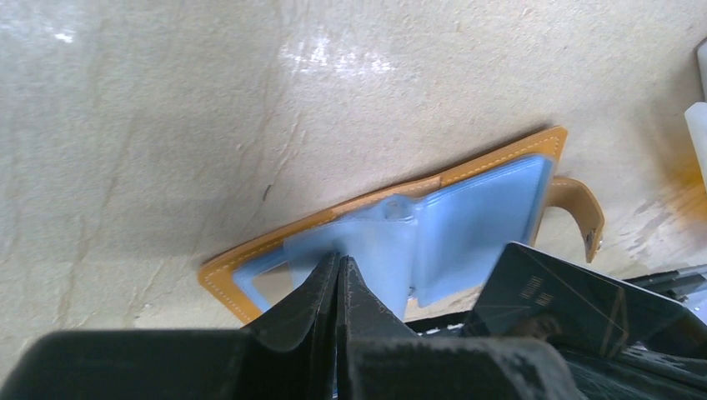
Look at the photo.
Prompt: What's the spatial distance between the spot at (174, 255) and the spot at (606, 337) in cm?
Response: About 16.6 cm.

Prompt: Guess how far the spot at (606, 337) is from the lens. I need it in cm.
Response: About 13.8 cm.

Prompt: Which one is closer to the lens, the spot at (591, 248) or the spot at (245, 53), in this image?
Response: The spot at (245, 53).

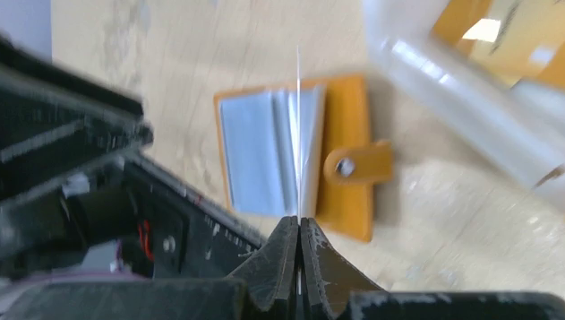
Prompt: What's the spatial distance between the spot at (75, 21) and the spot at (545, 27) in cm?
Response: About 51.7 cm.

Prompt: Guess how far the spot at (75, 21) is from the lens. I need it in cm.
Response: About 50.2 cm.

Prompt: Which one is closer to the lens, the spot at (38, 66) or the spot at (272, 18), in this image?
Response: The spot at (38, 66).

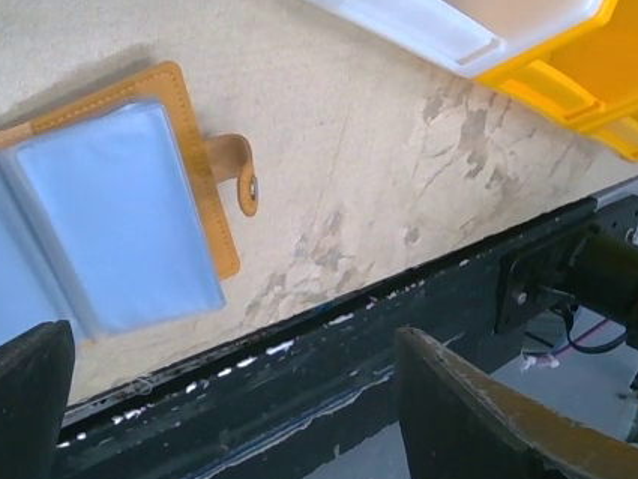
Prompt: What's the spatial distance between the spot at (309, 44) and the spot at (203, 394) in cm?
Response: About 18.2 cm.

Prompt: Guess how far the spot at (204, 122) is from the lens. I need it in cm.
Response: About 27.1 cm.

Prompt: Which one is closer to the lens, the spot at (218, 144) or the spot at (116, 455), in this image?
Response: The spot at (218, 144).

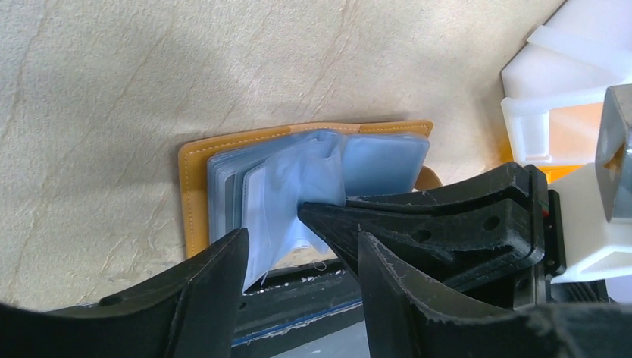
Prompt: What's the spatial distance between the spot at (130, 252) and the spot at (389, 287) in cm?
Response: About 14.1 cm.

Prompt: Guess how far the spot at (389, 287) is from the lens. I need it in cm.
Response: About 8.5 cm.

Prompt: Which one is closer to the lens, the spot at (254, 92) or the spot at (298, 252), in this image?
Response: The spot at (254, 92).

